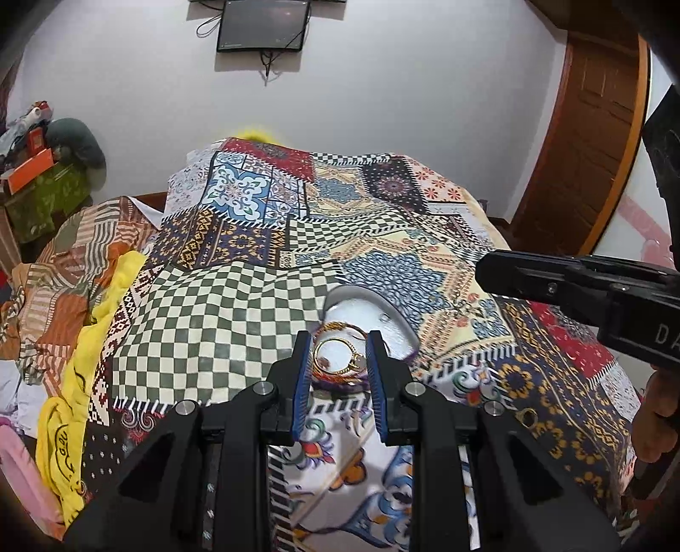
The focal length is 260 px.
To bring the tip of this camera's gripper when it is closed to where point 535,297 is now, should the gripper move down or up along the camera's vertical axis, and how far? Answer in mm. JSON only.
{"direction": "up", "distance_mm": 25}

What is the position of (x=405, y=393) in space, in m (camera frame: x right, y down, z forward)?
(0.021, 0.039, 0.076)

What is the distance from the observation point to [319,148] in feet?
4.243

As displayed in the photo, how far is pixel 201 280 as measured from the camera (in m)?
0.270

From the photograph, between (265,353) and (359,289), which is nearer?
(265,353)

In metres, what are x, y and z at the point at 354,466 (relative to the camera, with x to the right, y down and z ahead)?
(0.010, 0.146, 0.158)

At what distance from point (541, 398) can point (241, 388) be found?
275mm

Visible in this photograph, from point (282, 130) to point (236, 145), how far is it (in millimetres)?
763

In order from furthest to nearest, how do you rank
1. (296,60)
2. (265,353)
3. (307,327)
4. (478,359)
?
1. (296,60)
2. (307,327)
3. (265,353)
4. (478,359)

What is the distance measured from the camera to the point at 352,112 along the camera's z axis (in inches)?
46.84

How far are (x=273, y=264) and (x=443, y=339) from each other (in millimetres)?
233

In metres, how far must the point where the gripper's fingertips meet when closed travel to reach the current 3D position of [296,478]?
0.120

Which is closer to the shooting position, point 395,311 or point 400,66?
point 395,311

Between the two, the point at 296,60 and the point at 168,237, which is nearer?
the point at 168,237

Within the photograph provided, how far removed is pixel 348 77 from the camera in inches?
41.24

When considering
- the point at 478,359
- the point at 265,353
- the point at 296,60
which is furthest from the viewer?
the point at 296,60

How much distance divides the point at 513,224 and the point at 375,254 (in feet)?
7.020

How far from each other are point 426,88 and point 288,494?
1656mm

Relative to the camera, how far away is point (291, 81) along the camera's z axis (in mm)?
1003

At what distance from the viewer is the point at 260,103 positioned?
1043 mm

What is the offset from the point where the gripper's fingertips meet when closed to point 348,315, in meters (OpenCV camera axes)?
(0.008, 0.005, 0.120)

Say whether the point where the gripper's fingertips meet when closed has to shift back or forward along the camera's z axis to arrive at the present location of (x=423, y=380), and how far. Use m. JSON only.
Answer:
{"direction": "forward", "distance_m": 0.080}

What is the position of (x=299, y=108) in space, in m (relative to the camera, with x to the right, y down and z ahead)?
(-0.210, -0.829, 1.115)

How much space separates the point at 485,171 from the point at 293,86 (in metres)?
1.444

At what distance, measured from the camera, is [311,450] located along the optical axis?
0.554ft

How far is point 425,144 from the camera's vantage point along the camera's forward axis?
1402 millimetres

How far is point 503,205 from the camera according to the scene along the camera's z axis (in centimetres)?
189.3
